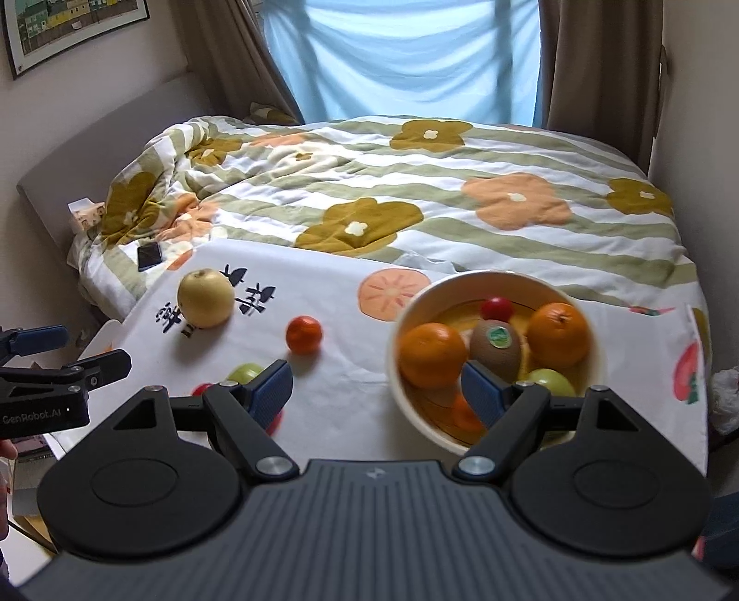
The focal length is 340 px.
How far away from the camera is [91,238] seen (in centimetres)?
93.3

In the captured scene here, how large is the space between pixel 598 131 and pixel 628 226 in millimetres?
714

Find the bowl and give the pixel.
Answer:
(596, 342)

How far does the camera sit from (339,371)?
1.074 ft

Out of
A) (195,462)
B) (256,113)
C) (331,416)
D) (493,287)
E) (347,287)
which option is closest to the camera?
(195,462)

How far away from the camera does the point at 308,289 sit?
0.41 metres

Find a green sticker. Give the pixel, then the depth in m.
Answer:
[499, 336], 0.277 m

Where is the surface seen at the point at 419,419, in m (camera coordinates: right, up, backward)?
(0.034, -0.102, -0.248)

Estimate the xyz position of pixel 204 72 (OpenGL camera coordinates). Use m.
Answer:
(-0.907, 1.144, -1.425)

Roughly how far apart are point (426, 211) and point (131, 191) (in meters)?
0.96

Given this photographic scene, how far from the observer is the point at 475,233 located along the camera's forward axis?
732mm

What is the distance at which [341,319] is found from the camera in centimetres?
37.5

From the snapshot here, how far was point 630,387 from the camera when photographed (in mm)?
258

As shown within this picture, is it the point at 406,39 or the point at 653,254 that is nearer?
the point at 653,254

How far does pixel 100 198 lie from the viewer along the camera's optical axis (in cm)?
101.4

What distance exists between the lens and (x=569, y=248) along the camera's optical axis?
664 mm

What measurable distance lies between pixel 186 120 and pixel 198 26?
21.48 inches

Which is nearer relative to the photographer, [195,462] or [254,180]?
[195,462]

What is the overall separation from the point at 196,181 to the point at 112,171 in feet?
1.49
